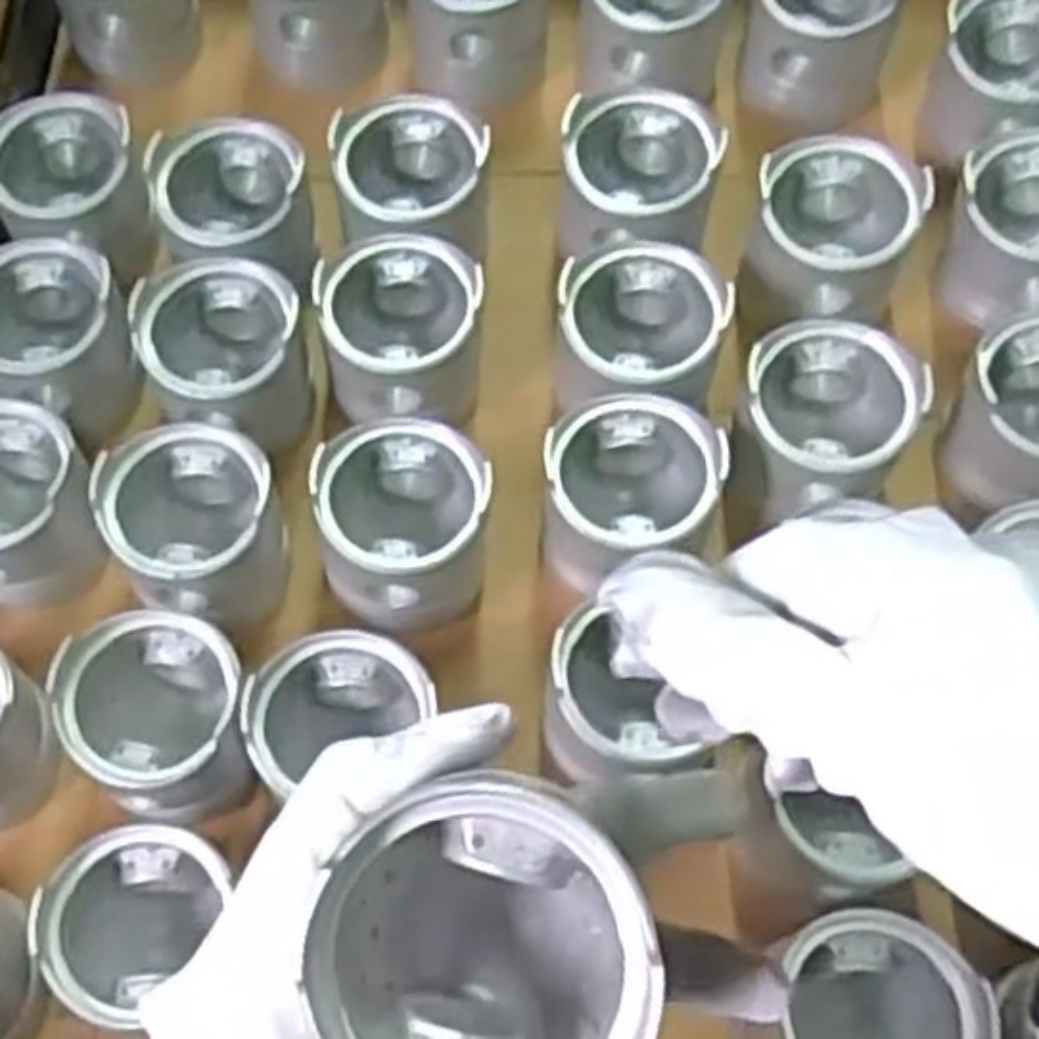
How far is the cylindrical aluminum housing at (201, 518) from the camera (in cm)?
70.6
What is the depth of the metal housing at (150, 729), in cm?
66.0
